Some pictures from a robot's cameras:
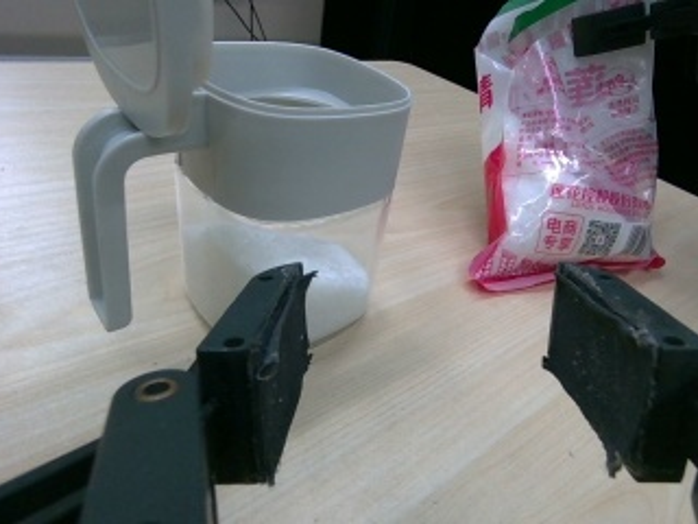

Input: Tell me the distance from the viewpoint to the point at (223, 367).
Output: around 2.8 inches
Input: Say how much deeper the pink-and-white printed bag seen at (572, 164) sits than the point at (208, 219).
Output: around 4.0 inches
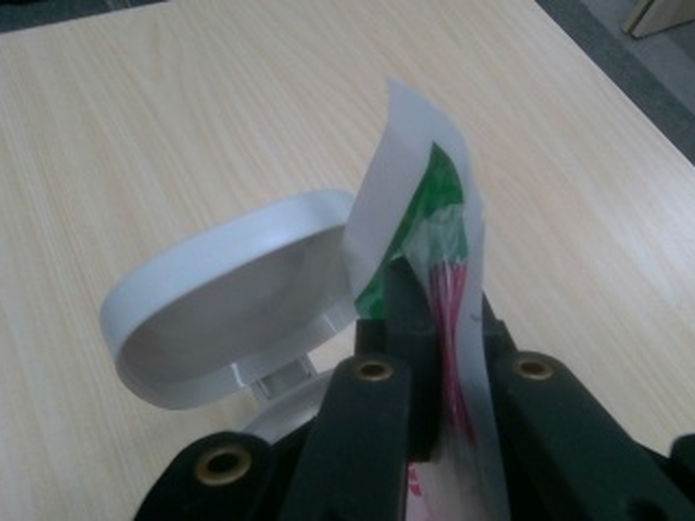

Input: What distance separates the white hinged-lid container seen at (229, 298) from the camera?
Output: around 4.5 inches
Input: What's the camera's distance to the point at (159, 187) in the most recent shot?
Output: around 12.4 inches
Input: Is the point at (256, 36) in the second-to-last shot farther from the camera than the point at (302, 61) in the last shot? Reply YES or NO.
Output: YES
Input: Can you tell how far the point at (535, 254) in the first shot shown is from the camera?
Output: around 10.3 inches
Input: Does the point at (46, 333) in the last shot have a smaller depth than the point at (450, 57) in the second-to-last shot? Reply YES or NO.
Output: YES
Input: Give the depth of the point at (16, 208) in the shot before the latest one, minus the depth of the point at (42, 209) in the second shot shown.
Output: -1.7 inches
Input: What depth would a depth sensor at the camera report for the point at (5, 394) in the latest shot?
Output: around 10.0 inches
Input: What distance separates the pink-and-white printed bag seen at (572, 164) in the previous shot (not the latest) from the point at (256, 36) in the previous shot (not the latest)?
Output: around 66.5 inches
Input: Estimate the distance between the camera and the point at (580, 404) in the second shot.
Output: around 2.4 inches
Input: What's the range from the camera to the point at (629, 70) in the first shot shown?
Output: around 10.5 inches
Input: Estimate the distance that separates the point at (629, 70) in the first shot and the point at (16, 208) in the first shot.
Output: around 13.7 inches
